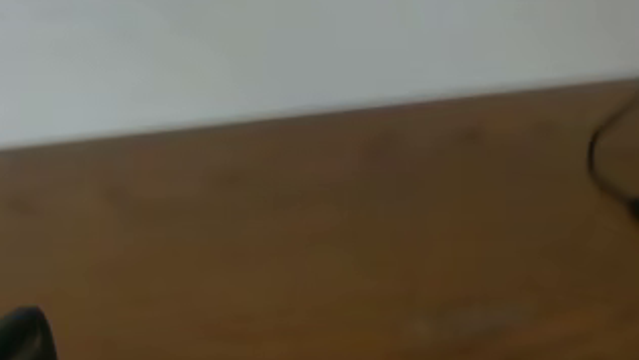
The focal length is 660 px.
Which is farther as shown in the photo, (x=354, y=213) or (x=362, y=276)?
(x=354, y=213)

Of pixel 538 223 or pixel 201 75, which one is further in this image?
pixel 201 75

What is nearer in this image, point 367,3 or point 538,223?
point 538,223

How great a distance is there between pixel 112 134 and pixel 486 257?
421 millimetres

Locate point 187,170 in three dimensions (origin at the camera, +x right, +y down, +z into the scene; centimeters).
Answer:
(-12.3, -1.0, 63.0)

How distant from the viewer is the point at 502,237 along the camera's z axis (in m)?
0.491

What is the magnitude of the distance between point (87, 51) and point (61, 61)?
0.096ft

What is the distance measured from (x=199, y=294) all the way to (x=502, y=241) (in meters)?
0.227

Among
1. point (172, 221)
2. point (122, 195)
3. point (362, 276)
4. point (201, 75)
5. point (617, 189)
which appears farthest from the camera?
point (201, 75)

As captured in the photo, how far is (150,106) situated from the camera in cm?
68.5

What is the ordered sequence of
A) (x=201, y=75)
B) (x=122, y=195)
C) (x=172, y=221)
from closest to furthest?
(x=172, y=221), (x=122, y=195), (x=201, y=75)

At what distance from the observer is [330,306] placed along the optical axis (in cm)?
46.2

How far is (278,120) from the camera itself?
2.258 feet

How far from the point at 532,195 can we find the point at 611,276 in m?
0.104

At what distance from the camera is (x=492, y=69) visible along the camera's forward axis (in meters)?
0.658

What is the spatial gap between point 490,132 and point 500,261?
0.178 meters

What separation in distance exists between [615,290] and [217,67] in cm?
42.1

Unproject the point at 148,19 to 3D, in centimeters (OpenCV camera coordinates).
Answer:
(-16.2, -15.5, 63.3)

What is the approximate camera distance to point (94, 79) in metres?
0.669

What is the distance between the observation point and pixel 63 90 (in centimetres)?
67.5

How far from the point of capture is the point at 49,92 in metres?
0.677

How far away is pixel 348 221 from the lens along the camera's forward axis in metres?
0.535

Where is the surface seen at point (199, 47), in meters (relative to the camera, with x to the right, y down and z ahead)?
(-0.117, -0.131, 0.648)
